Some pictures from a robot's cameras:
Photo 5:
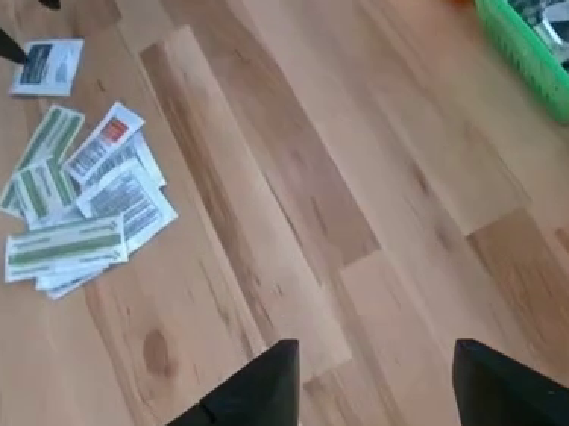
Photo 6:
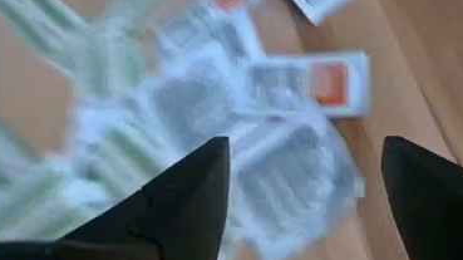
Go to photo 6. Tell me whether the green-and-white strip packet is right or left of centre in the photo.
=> Left.
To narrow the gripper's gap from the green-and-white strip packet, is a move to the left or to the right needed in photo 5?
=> Left.
